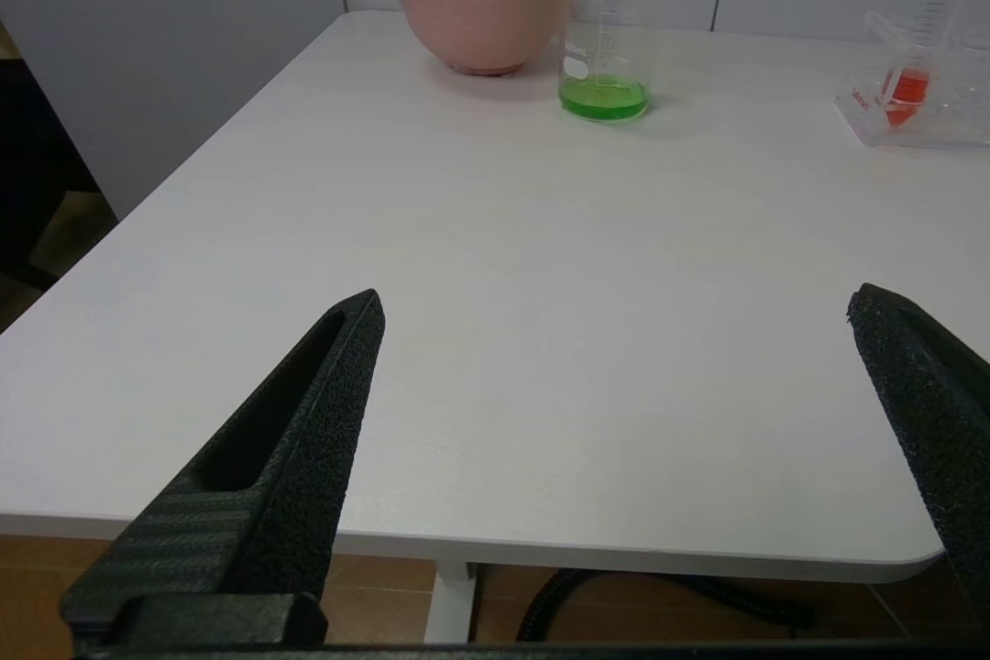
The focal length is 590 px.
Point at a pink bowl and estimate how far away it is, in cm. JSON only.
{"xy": [488, 35], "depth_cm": 47.5}
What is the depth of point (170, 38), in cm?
69.0
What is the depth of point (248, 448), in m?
0.08
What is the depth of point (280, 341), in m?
0.29
